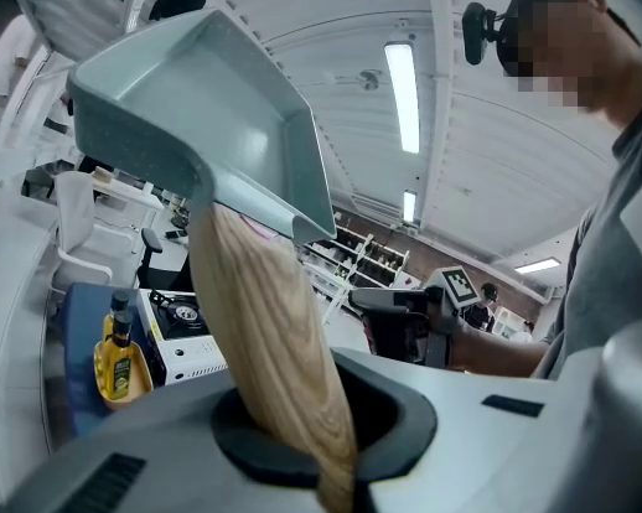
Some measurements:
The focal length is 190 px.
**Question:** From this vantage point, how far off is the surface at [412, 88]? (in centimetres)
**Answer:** Approximately 107.6 cm.

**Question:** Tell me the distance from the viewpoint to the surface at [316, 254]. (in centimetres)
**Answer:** Approximately 489.5 cm.

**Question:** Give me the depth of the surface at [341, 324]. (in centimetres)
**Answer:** Approximately 351.0 cm.

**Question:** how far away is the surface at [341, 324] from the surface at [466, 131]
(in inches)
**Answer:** Approximately 137.9 in.

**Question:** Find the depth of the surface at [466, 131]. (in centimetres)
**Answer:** Approximately 148.4 cm.

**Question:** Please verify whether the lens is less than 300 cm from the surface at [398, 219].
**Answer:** No.

